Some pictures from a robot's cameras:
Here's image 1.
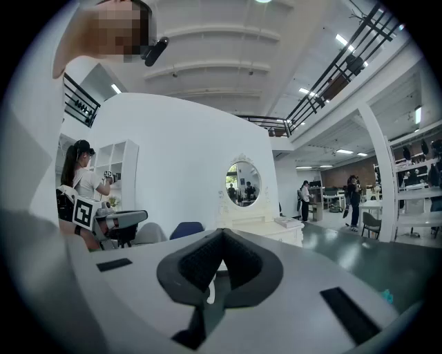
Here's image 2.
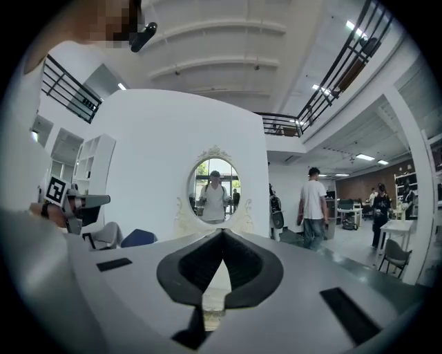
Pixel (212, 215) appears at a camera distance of eighty-two centimetres.
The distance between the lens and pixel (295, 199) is three hundred forty-four centimetres.
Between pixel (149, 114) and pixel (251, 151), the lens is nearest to pixel (251, 151).
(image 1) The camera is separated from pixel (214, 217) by one hundred nineteen centimetres.
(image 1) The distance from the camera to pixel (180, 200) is one hundred twenty-one centimetres.
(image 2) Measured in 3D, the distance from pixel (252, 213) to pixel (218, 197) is thirty-two centimetres.
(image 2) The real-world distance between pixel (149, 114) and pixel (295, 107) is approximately five hundred forty-three centimetres.
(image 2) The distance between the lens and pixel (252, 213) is seventy-eight centimetres.
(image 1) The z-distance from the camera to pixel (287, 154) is three hundred seventy-two centimetres.
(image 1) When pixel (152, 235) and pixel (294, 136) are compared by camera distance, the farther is pixel (294, 136).
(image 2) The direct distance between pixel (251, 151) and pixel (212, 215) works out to sixty-five centimetres.
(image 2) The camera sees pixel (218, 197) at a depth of eighty-five centimetres.
